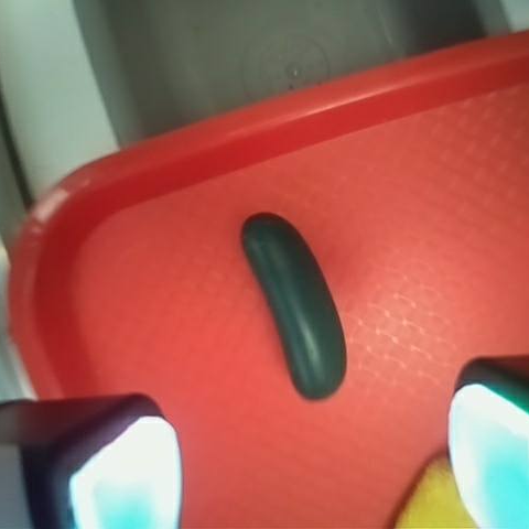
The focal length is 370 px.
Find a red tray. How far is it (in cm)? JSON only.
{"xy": [508, 198], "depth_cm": 16.8}
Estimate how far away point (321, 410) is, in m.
0.17
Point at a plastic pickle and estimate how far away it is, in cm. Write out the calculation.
Position in the image: (293, 303)
Opposite edges: (266, 214), (332, 393)
Span in pixels = sqrt((332 - 266)^2 + (393 - 214)^2) = 191 px
Actual span ≈ 7.9 cm
Depth = focal length * actual span / span in pixels = 370 * 7.9 / 191 = 15.3 cm
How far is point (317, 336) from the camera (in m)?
0.14
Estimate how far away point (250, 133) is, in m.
0.14
